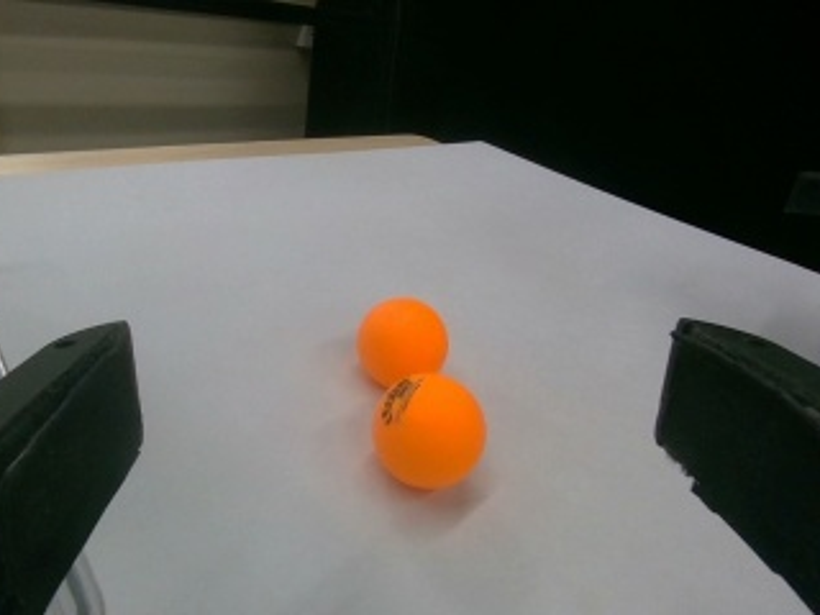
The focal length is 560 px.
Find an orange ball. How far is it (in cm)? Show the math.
Location: (429, 416)
Edges: (430, 375), (430, 488)
Apparent span = 488 - 375 = 113 px
Physical span ≈ 3.7 cm
Distance = focal length × physical span / apparent span = 560 × 3.7 / 113 = 18.3 cm
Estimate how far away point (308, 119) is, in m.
1.46
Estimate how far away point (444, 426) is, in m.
0.18
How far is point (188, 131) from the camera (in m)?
1.63
